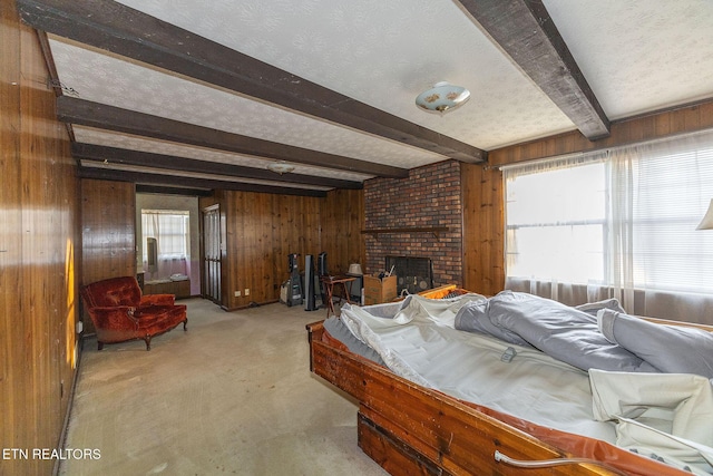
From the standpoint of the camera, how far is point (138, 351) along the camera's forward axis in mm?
3566

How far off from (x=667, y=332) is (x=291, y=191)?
19.1ft

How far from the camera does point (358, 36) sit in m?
1.58

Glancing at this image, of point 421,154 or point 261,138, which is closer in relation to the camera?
point 261,138

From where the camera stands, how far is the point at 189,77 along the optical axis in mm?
1819

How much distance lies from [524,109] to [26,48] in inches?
129

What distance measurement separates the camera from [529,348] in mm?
1688

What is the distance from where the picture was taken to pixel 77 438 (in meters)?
1.99

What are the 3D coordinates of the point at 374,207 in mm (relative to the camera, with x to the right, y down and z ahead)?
(343, -561, 5480)

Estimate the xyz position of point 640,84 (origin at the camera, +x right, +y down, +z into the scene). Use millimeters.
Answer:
(2110, -1144, 2188)

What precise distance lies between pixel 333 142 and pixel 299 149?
448 mm

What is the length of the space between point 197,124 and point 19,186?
179 cm

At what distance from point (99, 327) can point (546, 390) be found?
15.0 feet

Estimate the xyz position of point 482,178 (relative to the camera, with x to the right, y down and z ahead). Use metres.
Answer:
(1.71, -0.80, 3.96)

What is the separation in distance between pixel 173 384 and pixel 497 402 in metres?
2.84

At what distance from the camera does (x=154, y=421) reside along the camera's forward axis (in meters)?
2.18

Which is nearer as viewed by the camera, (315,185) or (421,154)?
(421,154)

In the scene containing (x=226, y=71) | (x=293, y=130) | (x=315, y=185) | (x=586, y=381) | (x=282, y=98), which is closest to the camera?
(x=586, y=381)

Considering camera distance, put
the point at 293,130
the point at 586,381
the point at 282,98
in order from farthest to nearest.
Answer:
the point at 293,130, the point at 282,98, the point at 586,381

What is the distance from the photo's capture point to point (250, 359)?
329cm

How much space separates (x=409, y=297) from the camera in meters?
2.37

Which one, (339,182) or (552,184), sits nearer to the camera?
(552,184)

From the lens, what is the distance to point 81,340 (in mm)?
3758
